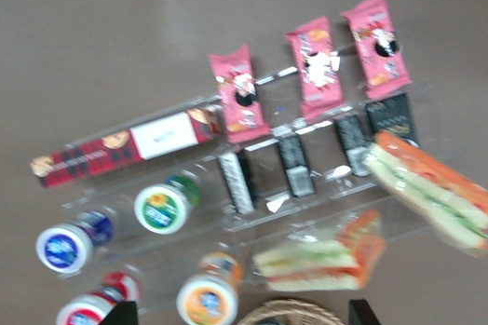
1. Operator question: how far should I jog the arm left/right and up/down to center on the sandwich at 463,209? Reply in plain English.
Centering the claw on the sandwich at 463,209 means moving it 18.2 centimetres right and 0.6 centimetres up.
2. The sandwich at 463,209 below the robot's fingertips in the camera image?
No.
